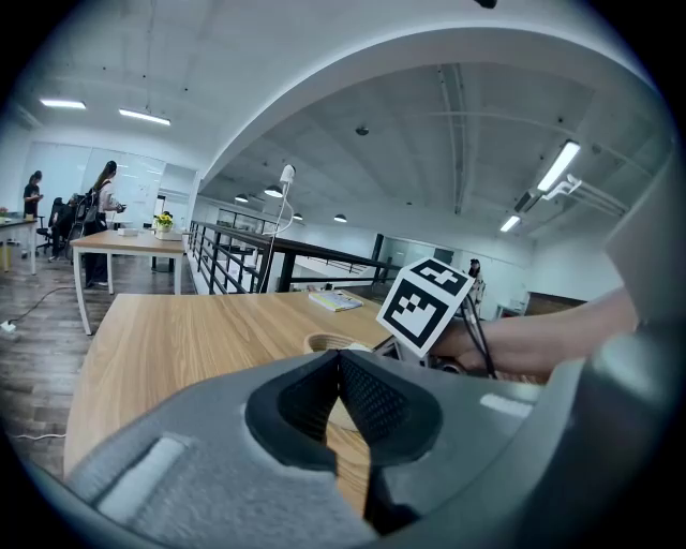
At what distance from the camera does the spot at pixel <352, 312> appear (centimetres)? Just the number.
75.6

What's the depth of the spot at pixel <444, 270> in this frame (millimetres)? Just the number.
157

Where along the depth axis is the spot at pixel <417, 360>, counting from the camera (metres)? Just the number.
0.145

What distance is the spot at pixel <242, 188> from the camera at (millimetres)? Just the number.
5077

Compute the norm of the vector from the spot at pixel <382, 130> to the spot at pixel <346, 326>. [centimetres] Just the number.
341.7

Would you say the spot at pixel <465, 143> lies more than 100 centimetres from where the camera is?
Yes

